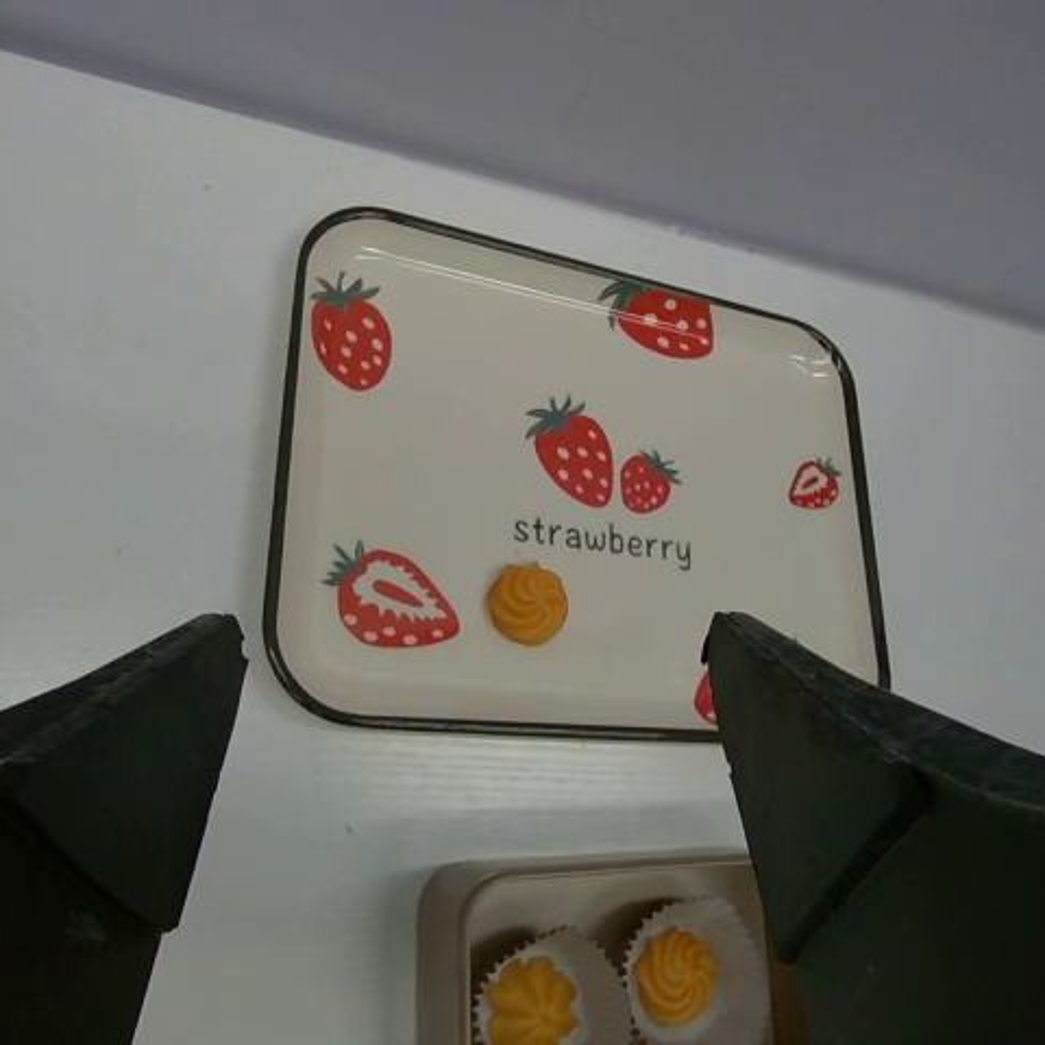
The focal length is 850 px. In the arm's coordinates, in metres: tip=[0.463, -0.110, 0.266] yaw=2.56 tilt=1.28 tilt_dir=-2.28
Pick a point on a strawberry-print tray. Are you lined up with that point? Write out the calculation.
Strawberry-print tray: pixel (497, 403)
Where the gripper would land, going straight down: (273, 763)
Gap right in the picture ≈ 0.099 m
Gap up in the picture ≈ 0.188 m
Picture right, in the arm's axes = (cos(yaw), sin(yaw)) = (cos(2.56), sin(2.56)) = (-0.836, 0.549)
Picture up, in the arm's axes = (-sin(yaw), cos(yaw)) = (-0.549, -0.836)
Move = gap right * picture right + gap up * picture up = 0.099 * (-0.836, 0.549) + 0.188 * (-0.549, -0.836) = (-0.186, -0.103) m
Goal = tip + move = (0.463, -0.110) + (-0.186, -0.103) = (0.277, -0.213) m
Length of the move = sqrt((-0.186)^2 + (-0.103)^2) = 0.213 m
Lined up (within 0.02 m)? 0.213 >= 0.02, so no
